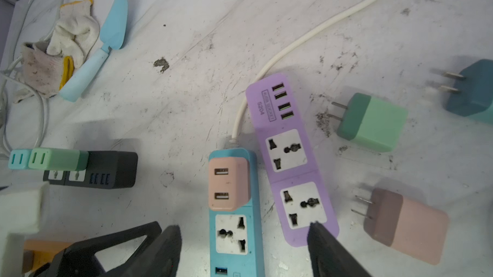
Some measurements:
Query: Along the tool's pointing axis, how far past the tip is the green plug @ <55, 159>?
Result: ~131 millimeters.
Query: Distance-wise, which is closer to the fingertips: the purple strip @ <292, 160> or the pink plug @ <228, 181>?
Result: The pink plug.
Query: How far is the blue power strip @ <232, 276> from the fingertips, broken down into sideways, up-down and forward-back?
Result: 8 millimeters left / 111 millimeters down / 37 millimeters forward.
Query: How much does the wrist need to advance for the fingertips to be even with the black strip @ <112, 170>?
Result: ~139 millimeters.
Query: Should the end effector go left or right so it's aligned with the green plug @ <55, 159>?
Result: Left.
